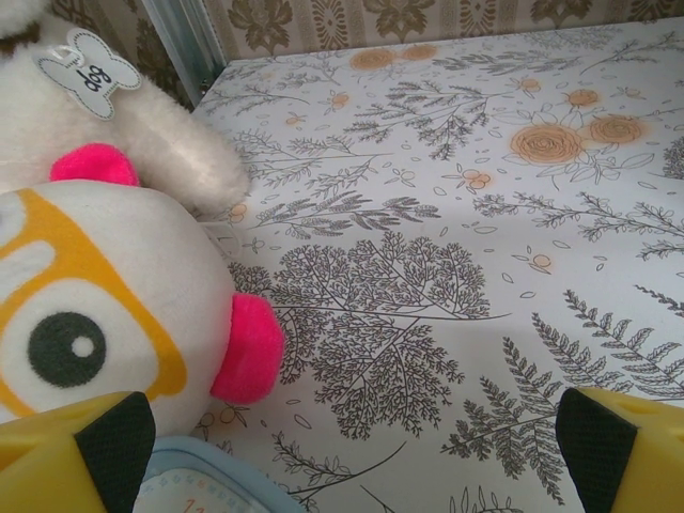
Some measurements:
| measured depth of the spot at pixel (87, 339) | 127 mm. |
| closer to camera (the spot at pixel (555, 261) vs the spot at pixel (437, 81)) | The spot at pixel (555, 261). |
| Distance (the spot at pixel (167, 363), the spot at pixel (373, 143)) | 199 mm. |
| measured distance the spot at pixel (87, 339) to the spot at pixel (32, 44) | 139 mm. |
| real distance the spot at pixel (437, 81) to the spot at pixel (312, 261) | 190 mm. |
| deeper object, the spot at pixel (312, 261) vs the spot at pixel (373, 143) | The spot at pixel (373, 143). |
